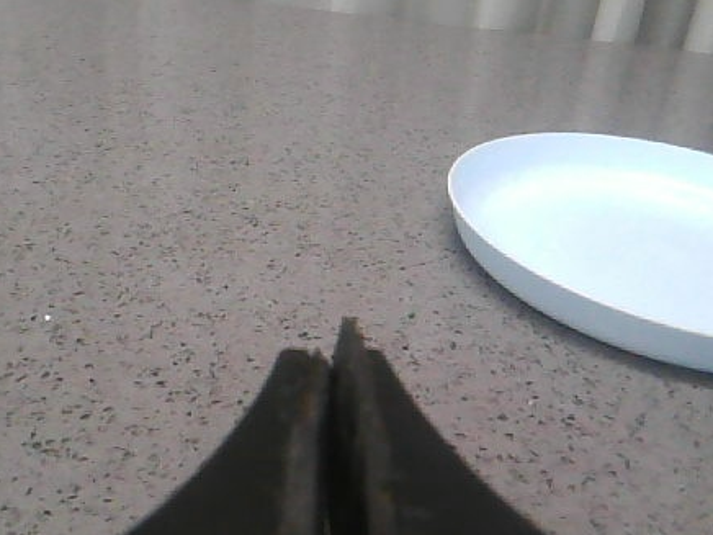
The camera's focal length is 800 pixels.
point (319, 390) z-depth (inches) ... 4
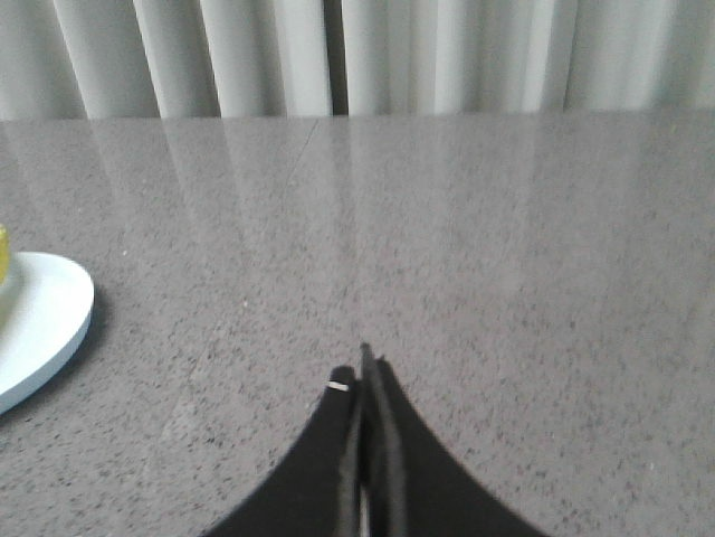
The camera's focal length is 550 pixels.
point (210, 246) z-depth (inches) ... 18
